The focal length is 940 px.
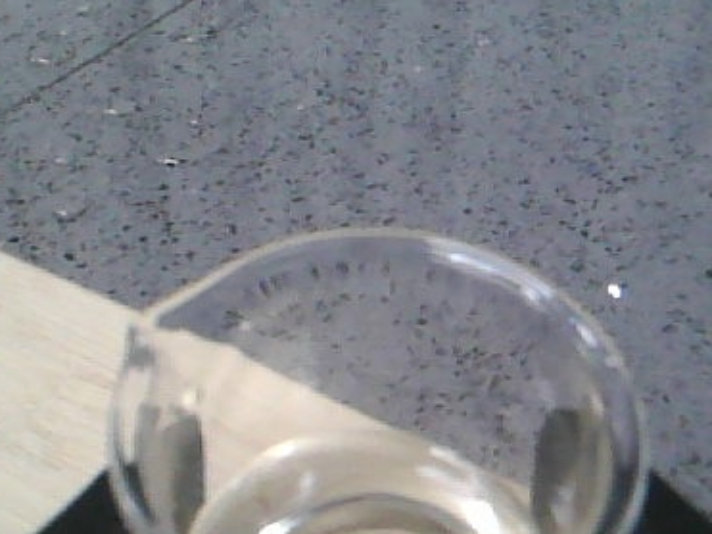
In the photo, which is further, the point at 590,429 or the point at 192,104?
the point at 192,104

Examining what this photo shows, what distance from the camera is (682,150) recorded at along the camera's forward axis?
25.7 centimetres

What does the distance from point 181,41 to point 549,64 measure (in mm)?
118

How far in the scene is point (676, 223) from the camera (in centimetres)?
23.2

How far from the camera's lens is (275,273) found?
10.3cm

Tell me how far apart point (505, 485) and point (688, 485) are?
0.238 ft

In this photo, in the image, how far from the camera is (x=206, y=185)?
0.796 ft

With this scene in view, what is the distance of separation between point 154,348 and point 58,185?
5.97 inches

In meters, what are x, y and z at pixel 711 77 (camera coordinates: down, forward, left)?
(-0.059, 0.288, -0.110)

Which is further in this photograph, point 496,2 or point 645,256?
point 496,2

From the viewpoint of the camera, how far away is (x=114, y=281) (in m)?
0.214

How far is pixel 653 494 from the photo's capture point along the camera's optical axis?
9.3 cm

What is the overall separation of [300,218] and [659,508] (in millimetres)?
152

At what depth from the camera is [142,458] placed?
9.9cm

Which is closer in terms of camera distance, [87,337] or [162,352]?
[162,352]

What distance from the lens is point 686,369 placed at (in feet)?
0.639

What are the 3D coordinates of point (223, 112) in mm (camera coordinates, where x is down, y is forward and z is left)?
(-44, 270, 38)

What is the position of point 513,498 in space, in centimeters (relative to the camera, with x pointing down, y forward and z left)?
(2.8, 11.7, -1.9)

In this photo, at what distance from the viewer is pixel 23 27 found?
307 mm

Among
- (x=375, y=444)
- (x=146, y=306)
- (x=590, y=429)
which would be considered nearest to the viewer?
(x=590, y=429)

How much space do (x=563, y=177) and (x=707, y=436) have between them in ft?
0.286

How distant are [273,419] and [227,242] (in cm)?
11.2

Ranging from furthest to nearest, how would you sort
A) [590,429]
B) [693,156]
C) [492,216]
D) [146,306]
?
[693,156], [492,216], [146,306], [590,429]
